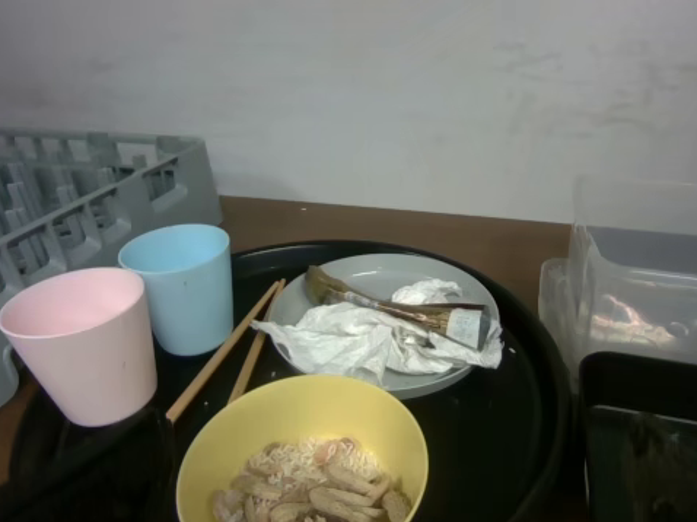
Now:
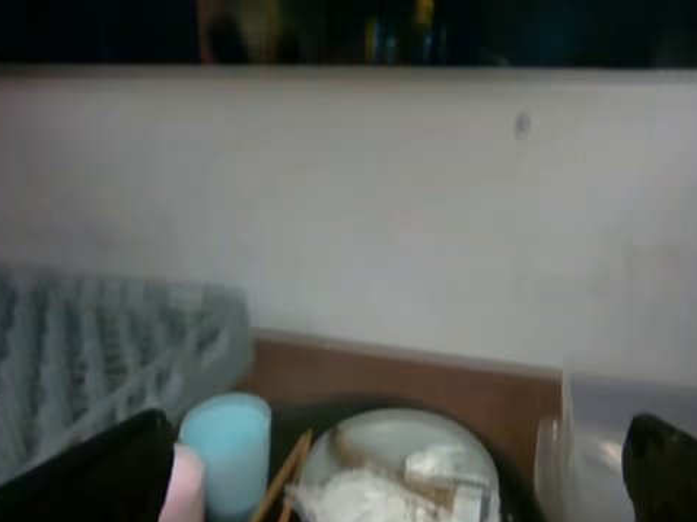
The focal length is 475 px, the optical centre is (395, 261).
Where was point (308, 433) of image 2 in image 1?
[281, 281]
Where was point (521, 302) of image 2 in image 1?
[520, 142]
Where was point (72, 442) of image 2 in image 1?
out of view
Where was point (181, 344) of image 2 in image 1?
[126, 179]
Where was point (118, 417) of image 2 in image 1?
[46, 248]
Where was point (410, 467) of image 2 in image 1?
[397, 300]
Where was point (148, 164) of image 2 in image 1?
out of view
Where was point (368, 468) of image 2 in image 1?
[348, 300]
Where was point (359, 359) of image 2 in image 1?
[339, 217]
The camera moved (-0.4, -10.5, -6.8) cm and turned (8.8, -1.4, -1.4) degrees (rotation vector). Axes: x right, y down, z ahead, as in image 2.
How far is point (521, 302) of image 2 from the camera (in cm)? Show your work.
Same point in image 1: (520, 142)
Lens distortion: small
Corrected for the turn = (520, 142) rotated by (-8.8, 1.4, 1.4) degrees = (531, 220)
Parallax in y = 220 - 302 = -82 px
Pixels from centre = 220 - 261 = -41 px
Depth = (focal length · move down - pixels from centre · move ahead) / parallax = (475 · (-10.5) - (-41) · (-6.8)) / (-82) = (-4987.5 - 278.8) / (-82) = -5266.3 / (-82) = 64.2 cm
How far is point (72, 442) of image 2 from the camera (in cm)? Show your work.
Same point in image 1: out of view, so can't triangulate
Depth by eye ≈ 38.1 cm
